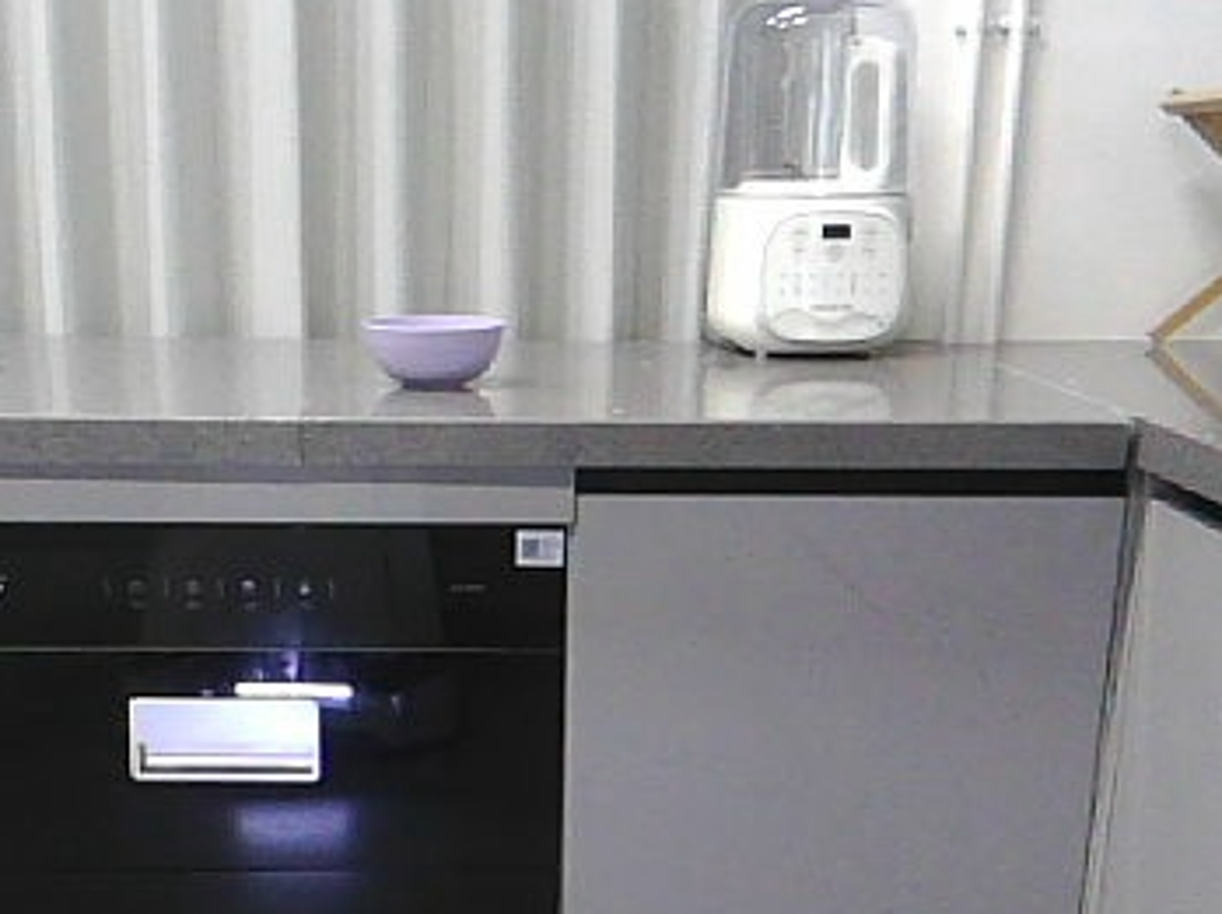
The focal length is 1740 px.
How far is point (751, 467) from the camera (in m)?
1.41
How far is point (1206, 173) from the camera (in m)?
1.95
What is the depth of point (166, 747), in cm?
149.3
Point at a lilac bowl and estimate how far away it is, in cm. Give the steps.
Pixel: (442, 355)
Opposite edges: (372, 351), (495, 351)
Size in pixels = 495 − 372 = 123 px
Actual size ≈ 10.9 cm
Depth = focal length × actual size ÷ size in pixels = 1740 × 10.9 ÷ 123 = 154.2 cm
